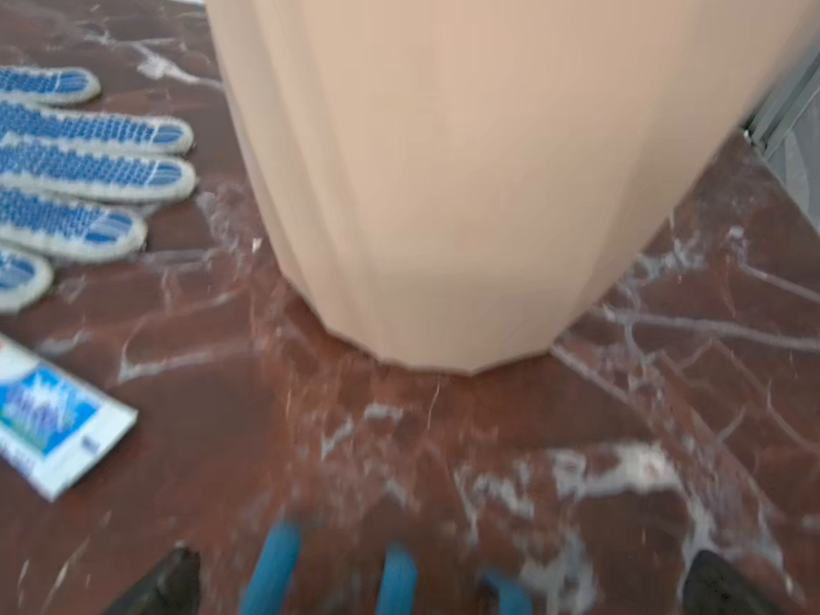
Is the toothpaste tube near (49,422) positioned less than 23 centimetres from the arm's fingertips? True or false?
=> True
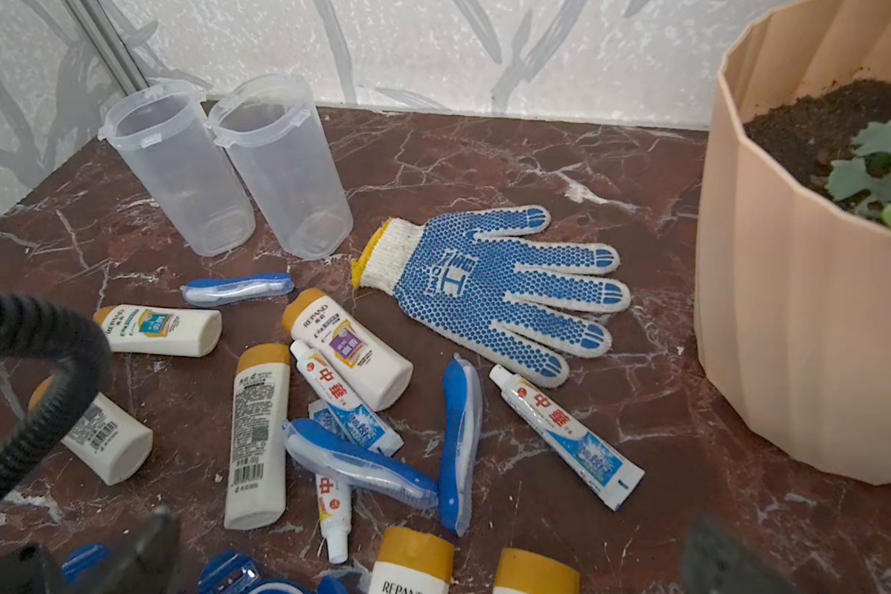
Is the white bottle near (261,373) positioned less than 14 centimetres from the arm's fingertips? True or false?
=> False
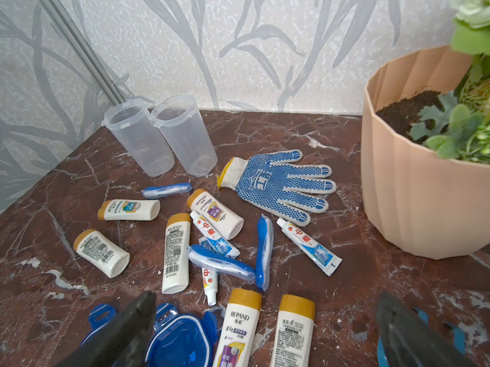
Is the white bottle near (295,315) positioned less than 30 centimetres from the arm's fingertips? True or false?
=> True
